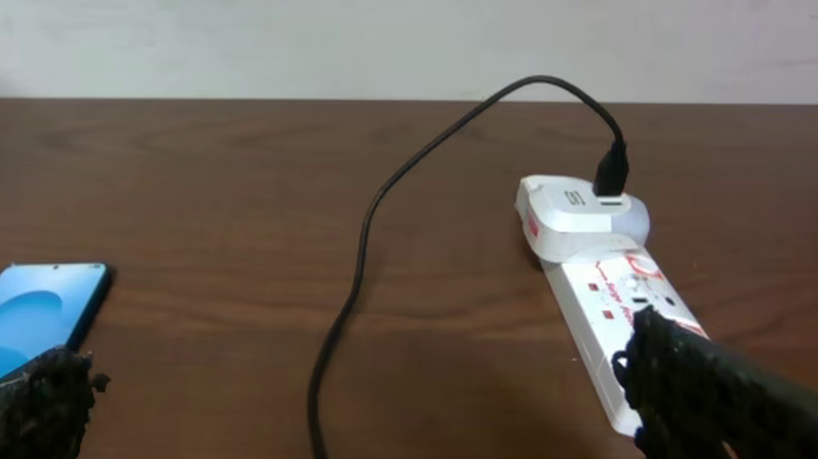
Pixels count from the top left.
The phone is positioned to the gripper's left.
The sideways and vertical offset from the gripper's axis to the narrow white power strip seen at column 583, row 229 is 145 mm to the right and 85 mm down.
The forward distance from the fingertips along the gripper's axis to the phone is 189 mm.
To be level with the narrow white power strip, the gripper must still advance 208 mm.
